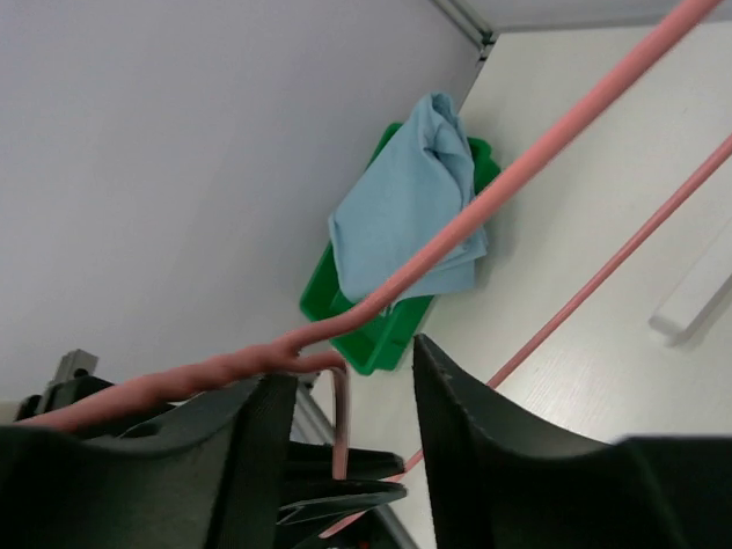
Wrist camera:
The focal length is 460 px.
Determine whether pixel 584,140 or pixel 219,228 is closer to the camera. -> pixel 584,140
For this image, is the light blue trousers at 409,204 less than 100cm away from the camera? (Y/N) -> Y
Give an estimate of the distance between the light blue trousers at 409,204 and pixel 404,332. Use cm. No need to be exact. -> 19
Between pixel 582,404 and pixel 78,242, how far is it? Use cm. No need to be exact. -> 67
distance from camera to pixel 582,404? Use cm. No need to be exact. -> 47
